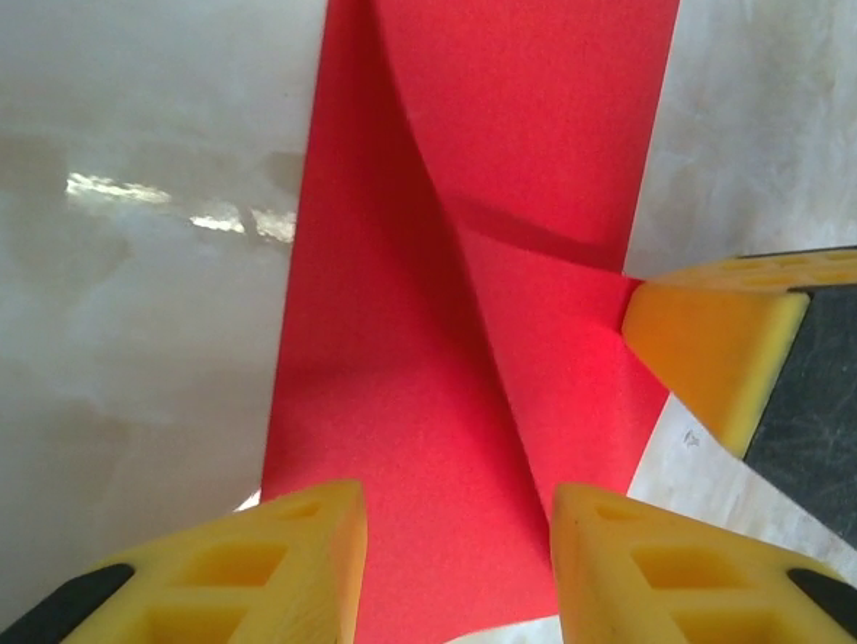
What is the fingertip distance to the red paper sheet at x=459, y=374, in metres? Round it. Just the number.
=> 0.04
